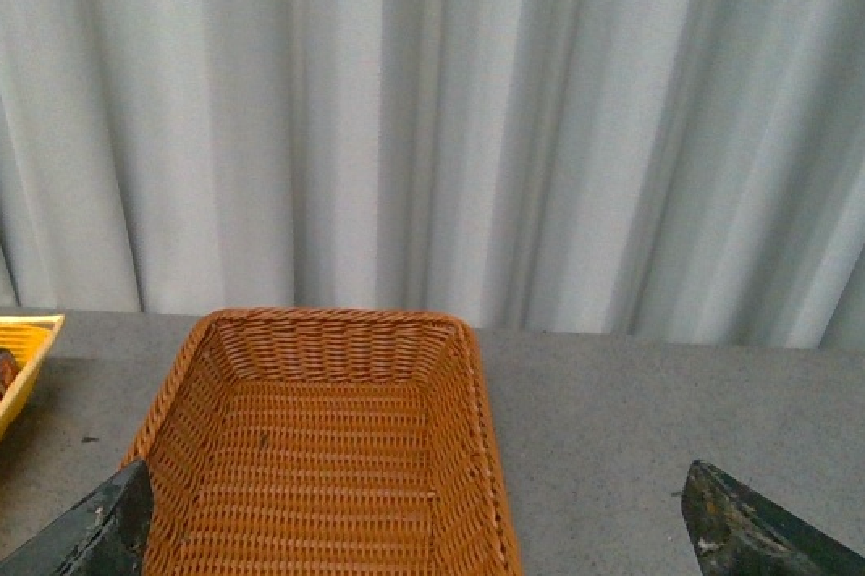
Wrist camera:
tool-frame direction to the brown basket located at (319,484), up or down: down
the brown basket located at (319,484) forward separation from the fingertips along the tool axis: 27.8 centimeters
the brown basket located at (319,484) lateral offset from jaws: left by 3.3 centimeters
